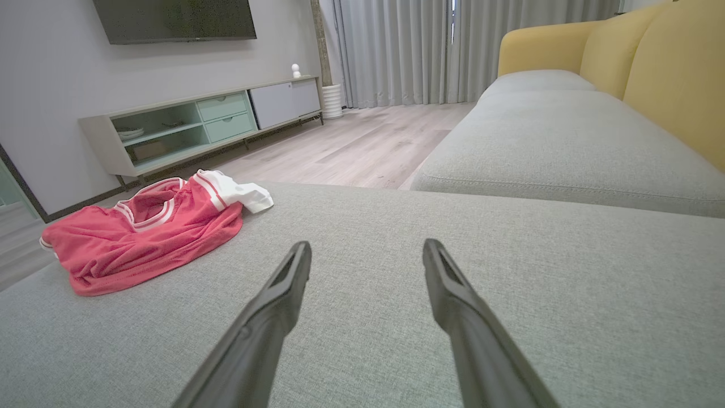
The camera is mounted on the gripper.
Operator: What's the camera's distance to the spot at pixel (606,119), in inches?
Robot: 28.5 in.
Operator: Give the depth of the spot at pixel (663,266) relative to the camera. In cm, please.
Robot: 22.8 cm.
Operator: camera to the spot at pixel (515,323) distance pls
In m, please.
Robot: 0.198 m.
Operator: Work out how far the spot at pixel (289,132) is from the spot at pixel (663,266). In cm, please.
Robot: 306.4 cm.
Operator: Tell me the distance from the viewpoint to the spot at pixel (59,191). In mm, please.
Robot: 1620 mm.
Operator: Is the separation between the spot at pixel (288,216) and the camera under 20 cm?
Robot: Nope.
